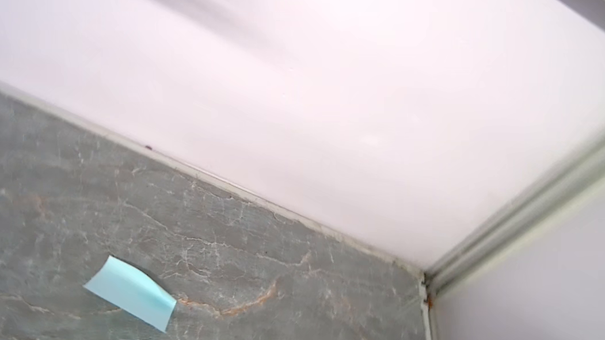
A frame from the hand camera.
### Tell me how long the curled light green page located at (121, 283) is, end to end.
around 80 mm

